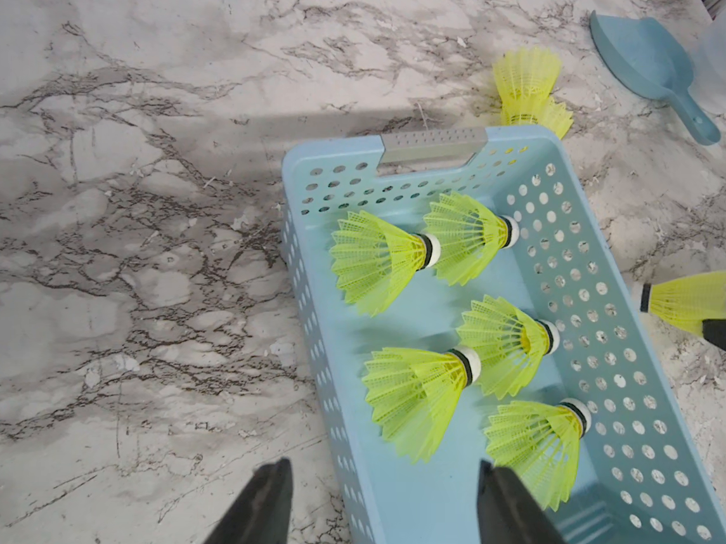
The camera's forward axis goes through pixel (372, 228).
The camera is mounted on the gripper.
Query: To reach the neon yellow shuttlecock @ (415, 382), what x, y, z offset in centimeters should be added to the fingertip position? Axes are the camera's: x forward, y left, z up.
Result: (16.5, -2.1, -3.1)
